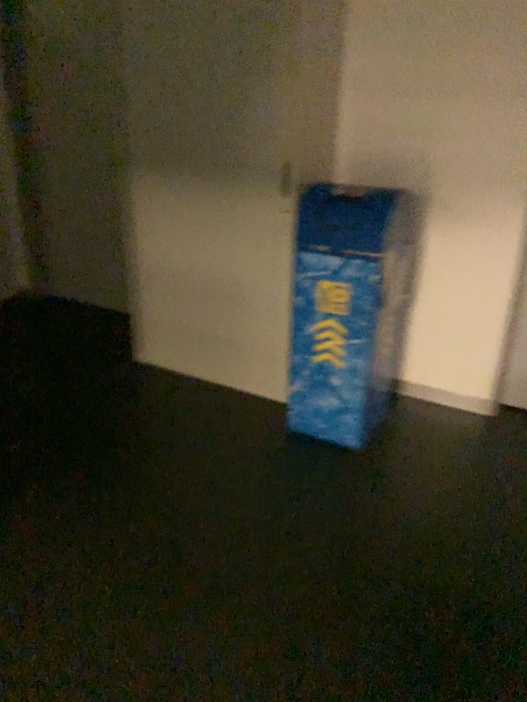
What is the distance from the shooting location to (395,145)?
269cm

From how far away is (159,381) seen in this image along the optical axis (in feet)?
10.3

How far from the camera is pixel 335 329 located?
242 cm

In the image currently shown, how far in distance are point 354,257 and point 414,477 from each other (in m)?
0.92

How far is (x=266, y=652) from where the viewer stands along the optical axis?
1.62m

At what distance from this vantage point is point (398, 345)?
2756 mm

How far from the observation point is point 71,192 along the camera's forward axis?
3967mm

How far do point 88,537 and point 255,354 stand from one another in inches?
49.2

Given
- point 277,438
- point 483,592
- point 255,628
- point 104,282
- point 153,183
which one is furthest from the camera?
point 104,282

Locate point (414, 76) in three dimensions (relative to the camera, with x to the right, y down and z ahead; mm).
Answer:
(654, -1147, 2545)

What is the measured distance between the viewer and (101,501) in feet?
7.21

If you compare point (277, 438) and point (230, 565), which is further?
point (277, 438)

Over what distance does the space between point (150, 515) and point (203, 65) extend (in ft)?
6.17

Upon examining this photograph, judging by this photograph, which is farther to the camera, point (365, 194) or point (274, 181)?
point (274, 181)

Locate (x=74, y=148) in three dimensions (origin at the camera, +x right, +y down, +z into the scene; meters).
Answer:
(-1.22, -1.26, 3.83)

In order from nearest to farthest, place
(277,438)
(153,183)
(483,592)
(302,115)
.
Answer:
1. (483,592)
2. (302,115)
3. (277,438)
4. (153,183)

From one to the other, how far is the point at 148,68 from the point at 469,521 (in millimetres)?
2363

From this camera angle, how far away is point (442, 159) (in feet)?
8.53

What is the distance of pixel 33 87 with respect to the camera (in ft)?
12.5

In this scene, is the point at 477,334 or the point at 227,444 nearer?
the point at 227,444

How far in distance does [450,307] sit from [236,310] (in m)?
1.03

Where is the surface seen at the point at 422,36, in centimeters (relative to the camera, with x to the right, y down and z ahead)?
(67, -129, 248)

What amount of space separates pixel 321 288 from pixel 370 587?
44.4 inches
